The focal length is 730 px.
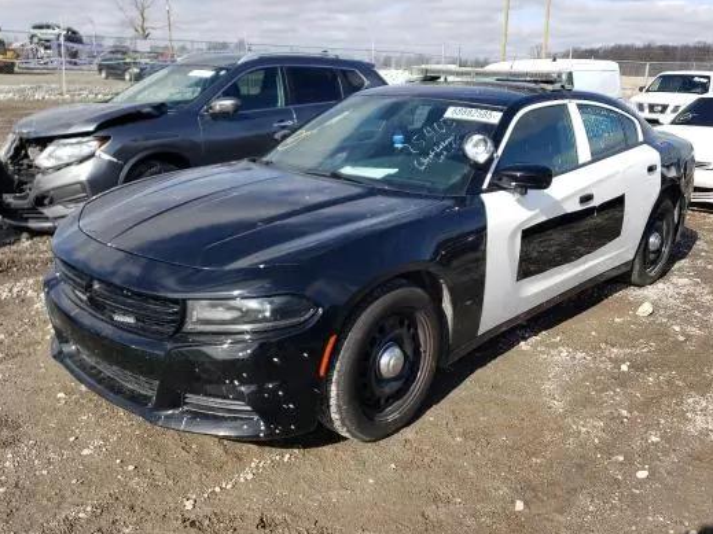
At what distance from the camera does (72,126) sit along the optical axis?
643 centimetres

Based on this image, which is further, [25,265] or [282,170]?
[25,265]

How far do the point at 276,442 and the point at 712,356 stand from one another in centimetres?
296

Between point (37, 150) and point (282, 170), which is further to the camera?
point (37, 150)

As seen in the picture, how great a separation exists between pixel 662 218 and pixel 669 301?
0.69 meters

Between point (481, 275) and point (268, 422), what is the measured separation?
1404 mm

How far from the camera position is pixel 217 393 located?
299 centimetres

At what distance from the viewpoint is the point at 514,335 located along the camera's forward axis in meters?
4.89

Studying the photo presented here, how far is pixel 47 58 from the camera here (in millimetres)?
36231

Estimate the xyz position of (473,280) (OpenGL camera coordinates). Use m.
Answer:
(0.60, -0.07, -3.75)

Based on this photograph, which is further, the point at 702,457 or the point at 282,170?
the point at 282,170

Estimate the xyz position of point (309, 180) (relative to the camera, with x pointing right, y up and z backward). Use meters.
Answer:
(-0.26, 0.48, -4.09)

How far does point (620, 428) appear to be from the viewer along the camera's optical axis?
3.72 meters

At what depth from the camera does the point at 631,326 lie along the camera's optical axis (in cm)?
516

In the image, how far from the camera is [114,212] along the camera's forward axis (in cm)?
376

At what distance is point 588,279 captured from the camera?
4.92 m

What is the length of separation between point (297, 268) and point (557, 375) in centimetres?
205

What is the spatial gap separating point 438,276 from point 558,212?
3.86 ft

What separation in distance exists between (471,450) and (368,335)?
2.64ft

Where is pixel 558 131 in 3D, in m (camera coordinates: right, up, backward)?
(1.28, 0.86, -4.57)

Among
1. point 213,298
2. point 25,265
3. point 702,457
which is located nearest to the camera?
point 213,298

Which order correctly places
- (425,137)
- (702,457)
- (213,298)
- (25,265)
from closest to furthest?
(213,298) → (702,457) → (425,137) → (25,265)

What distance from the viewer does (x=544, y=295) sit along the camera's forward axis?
441cm
